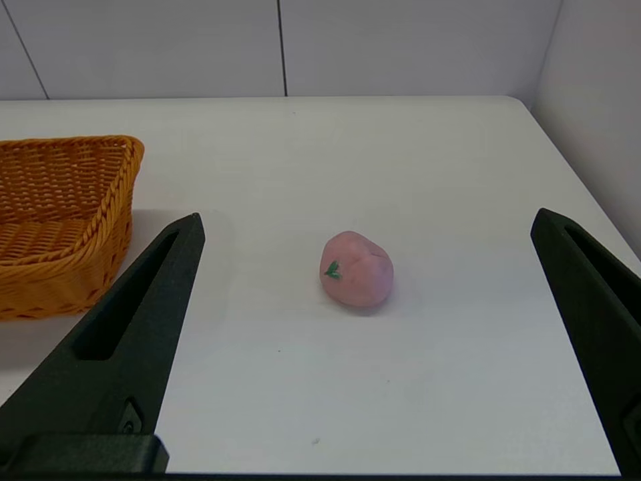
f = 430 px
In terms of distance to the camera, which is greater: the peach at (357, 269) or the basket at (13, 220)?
basket
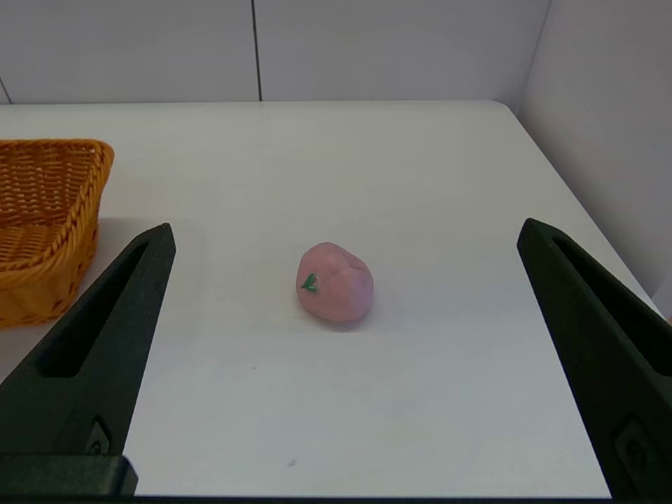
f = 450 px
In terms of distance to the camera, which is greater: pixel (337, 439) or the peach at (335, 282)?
peach at (335, 282)
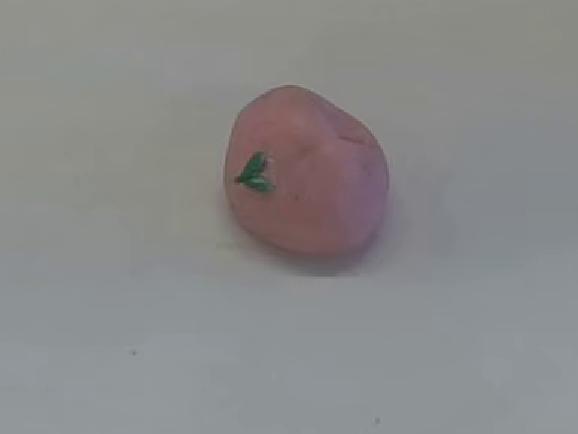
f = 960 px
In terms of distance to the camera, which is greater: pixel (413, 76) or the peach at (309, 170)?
pixel (413, 76)
